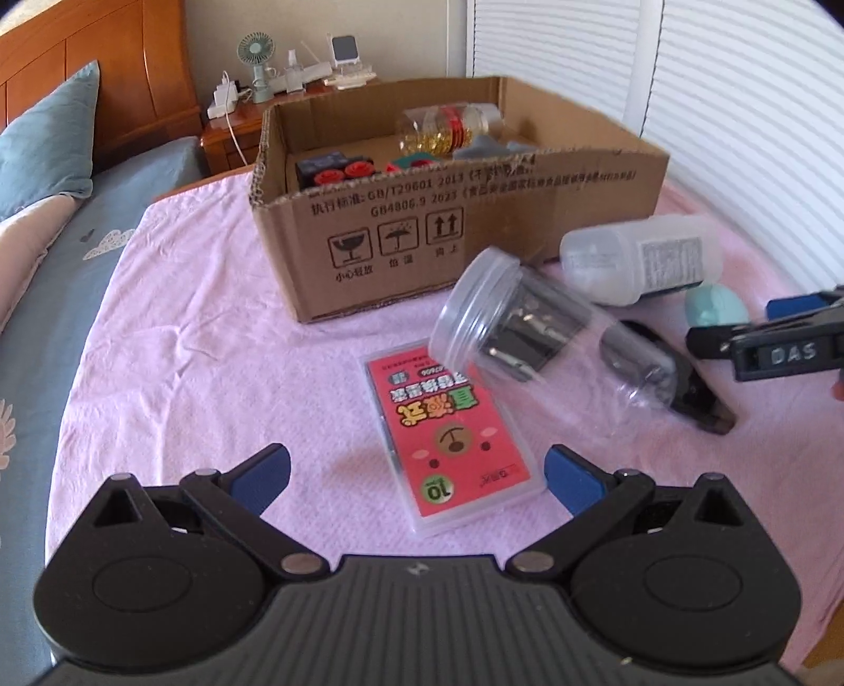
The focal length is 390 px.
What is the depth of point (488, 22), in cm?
83.8
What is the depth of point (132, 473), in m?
0.155
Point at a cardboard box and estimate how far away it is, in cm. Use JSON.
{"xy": [349, 246], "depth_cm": 18.2}
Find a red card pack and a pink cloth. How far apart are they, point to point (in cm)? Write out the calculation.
Red card pack: pixel (461, 460), depth: about 14.9 cm
Pink cloth: pixel (198, 370), depth: about 19.4 cm
Offset in the image plane: about 14.3 cm
Depth offset = 19.4 - 14.9 = 4.5 cm
Straight-line distance = sqrt(offset in the image plane^2 + depth offset^2) = sqrt(14.3^2 + 4.5^2) = 15.0 cm
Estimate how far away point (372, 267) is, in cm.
19.6
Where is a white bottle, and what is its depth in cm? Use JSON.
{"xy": [620, 263], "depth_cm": 17.0}
